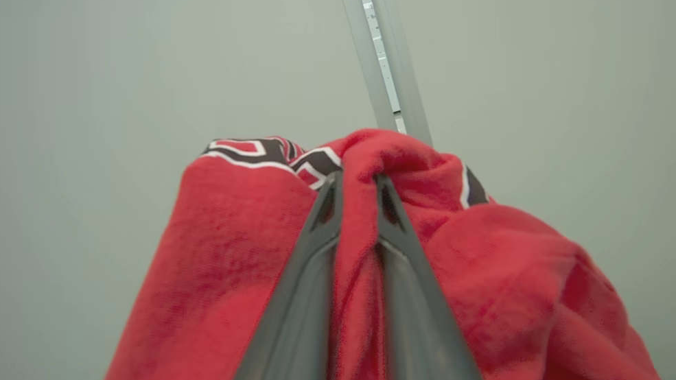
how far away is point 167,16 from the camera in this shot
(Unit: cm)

approx. 49.7 centimetres

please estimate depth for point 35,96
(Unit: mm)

approx. 488 millimetres

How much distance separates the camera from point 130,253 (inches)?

approx. 20.9 inches

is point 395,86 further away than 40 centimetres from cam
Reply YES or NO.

YES

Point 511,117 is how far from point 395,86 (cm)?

approx. 21.5 centimetres

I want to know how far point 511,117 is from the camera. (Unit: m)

approx. 0.573 metres

